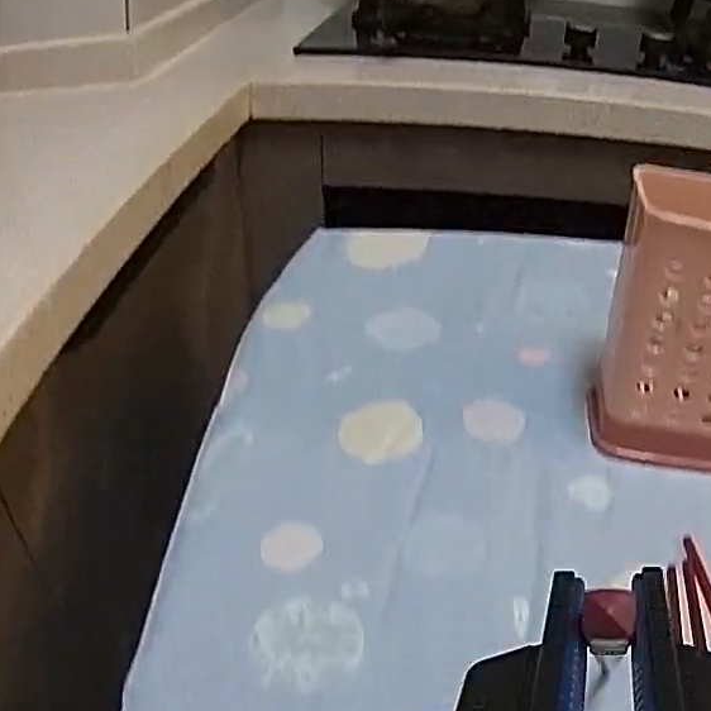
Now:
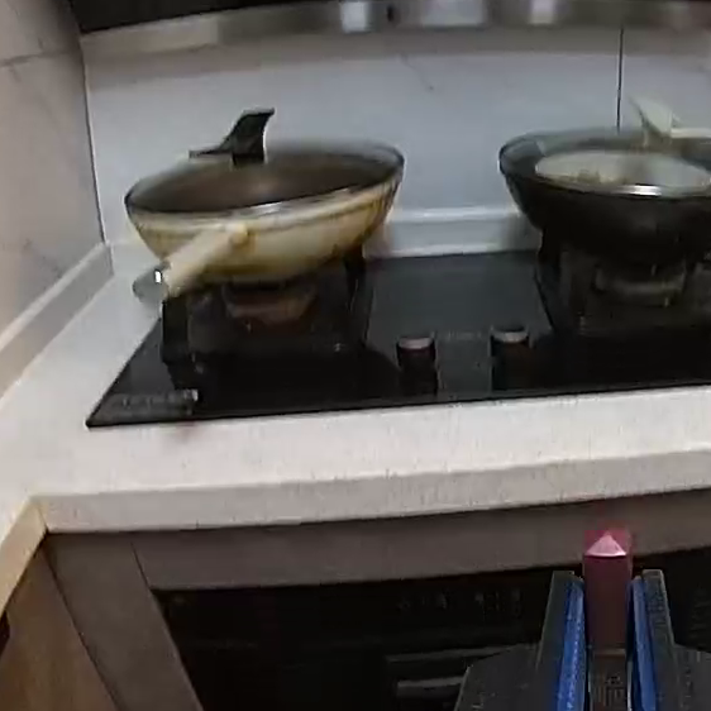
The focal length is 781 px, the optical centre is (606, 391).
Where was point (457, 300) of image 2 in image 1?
[601, 27]
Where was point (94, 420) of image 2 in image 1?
[301, 47]
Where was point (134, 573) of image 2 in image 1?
[314, 169]
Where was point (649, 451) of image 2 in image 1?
out of view
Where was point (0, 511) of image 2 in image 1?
[218, 90]
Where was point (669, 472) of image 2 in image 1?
out of view
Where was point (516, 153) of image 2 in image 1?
out of view
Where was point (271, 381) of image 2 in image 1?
[453, 44]
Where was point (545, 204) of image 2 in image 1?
out of view
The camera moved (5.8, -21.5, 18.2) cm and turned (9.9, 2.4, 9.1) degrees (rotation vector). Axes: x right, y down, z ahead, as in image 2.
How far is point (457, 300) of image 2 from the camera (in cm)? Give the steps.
Match in image 1: (601, 27)
Lens distortion: too large to triangulate
Depth ≈ 90.7 cm
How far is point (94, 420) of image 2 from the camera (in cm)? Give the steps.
Match in image 1: (301, 47)
Lens distortion: too large to triangulate
Depth ≈ 62.4 cm
